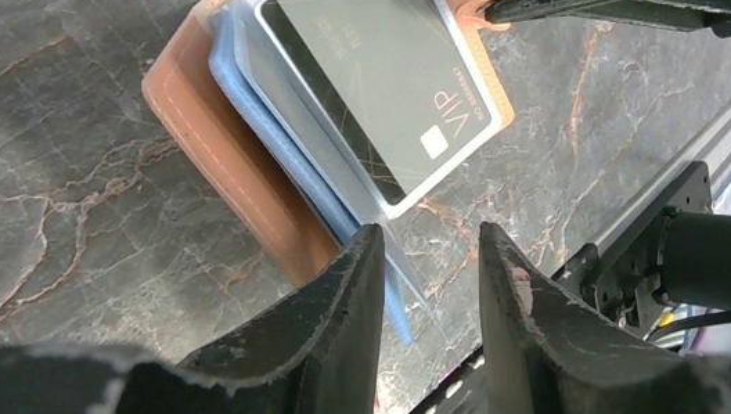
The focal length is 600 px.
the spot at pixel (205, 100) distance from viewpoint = 13.0 cm
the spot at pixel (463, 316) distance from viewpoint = 27.3 cm
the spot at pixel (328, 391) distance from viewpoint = 7.3 cm
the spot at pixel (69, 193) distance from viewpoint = 16.4 cm
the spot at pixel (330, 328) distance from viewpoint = 8.7 cm
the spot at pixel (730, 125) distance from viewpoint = 51.0 cm
